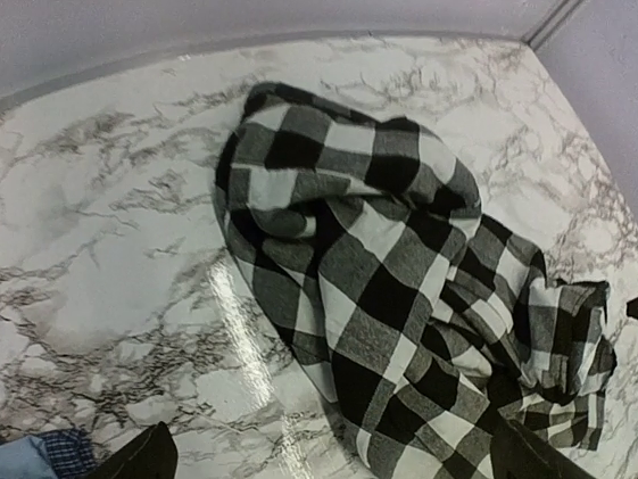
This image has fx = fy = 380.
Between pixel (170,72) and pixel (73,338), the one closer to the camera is pixel (73,338).
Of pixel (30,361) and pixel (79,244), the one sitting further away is pixel (79,244).
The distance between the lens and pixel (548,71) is 62.2 centimetres.
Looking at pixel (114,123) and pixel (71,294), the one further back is pixel (114,123).
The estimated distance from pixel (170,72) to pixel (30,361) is 30.9 centimetres.
